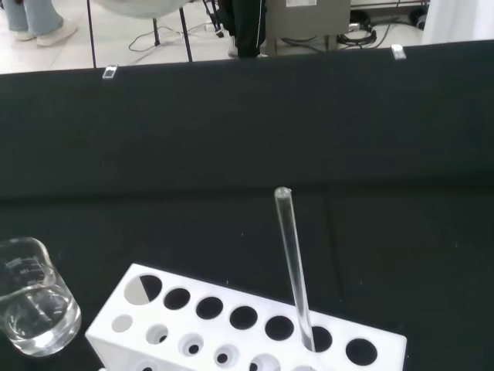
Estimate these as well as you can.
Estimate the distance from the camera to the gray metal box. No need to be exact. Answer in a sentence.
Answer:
Its depth is about 2201 mm.
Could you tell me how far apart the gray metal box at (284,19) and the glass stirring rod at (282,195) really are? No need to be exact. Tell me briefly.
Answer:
roughly 2129 mm
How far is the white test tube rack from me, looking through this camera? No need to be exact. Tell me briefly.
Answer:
Depth: 364 mm.
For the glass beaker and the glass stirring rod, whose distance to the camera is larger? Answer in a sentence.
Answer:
I think the glass beaker.
